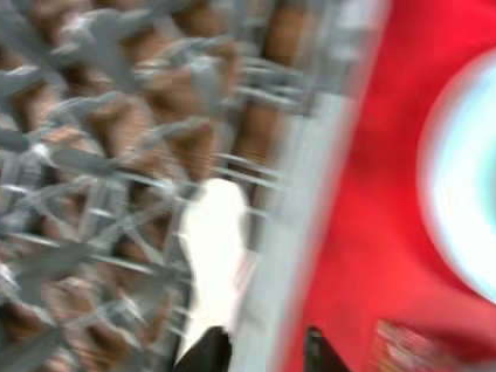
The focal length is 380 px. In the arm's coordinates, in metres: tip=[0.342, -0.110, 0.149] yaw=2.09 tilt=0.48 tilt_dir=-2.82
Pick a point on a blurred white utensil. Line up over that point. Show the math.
Blurred white utensil: at (213, 247)
Where the gripper would land: (242, 274)
Offset right in the picture ≈ -0.017 m
Offset up in the picture ≈ 0.015 m
Picture right, in the arm's axes = (cos(yaw), sin(yaw)) = (cos(2.09), sin(2.09)) = (-0.496, 0.868)
Picture up, in the arm's axes = (-sin(yaw), cos(yaw)) = (-0.868, -0.496)
Move = offset right * picture right + offset up * picture up = -0.017 * (-0.496, 0.868) + 0.015 * (-0.868, -0.496) = (-0.005, -0.022) m
Target = tip + move = (0.342, -0.110) + (-0.005, -0.022) = (0.337, -0.132) m
Distance to move = sqrt((-0.005)^2 + (-0.022)^2) = 0.023 m
Lined up before the move (within 0.02 m)? 0.023 >= 0.02, so no
